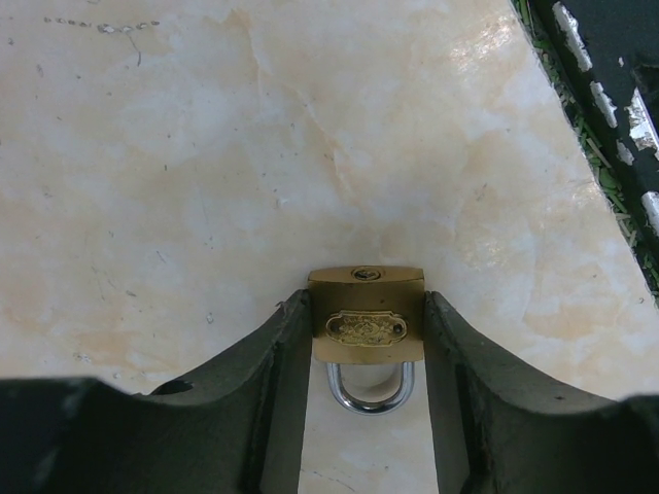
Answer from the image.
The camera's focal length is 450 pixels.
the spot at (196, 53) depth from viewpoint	12.7 cm
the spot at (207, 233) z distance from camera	14.9 cm
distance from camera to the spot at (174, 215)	14.8 cm
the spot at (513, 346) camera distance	15.2 cm
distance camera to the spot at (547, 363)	15.3 cm
